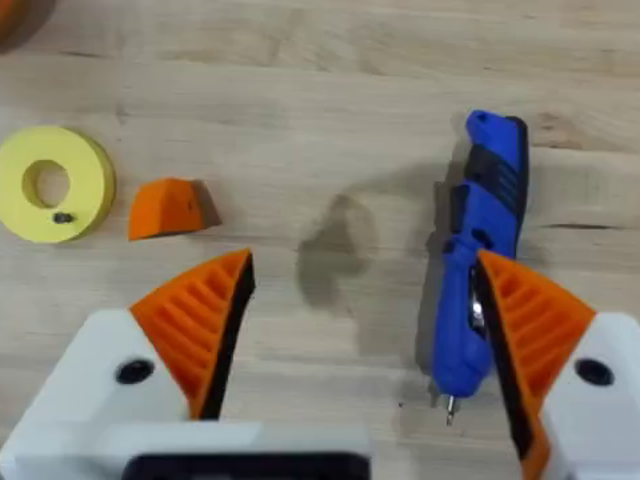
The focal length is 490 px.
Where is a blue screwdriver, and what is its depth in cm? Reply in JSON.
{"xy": [488, 199], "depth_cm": 34.3}
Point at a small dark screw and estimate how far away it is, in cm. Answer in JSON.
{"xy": [62, 218], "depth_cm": 35.6}
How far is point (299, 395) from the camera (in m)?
0.39
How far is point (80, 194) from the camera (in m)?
0.37
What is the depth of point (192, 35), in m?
0.38
